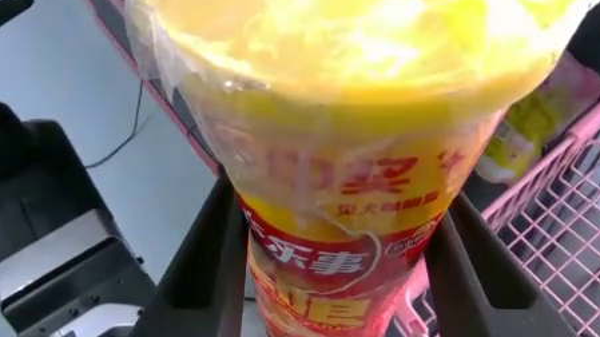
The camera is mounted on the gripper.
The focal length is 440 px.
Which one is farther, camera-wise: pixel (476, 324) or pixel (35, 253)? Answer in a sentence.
I think pixel (35, 253).
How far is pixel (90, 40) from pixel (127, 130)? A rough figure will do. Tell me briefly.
approx 0.6 m
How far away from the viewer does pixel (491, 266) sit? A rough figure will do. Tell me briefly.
Approximately 0.1 m.
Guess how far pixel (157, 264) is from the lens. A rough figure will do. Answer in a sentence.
The depth is 1.3 m.
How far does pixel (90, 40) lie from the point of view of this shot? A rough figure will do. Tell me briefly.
Looks like 1.8 m.
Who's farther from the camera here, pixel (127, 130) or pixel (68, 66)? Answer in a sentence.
Pixel (68, 66) lies farther out.
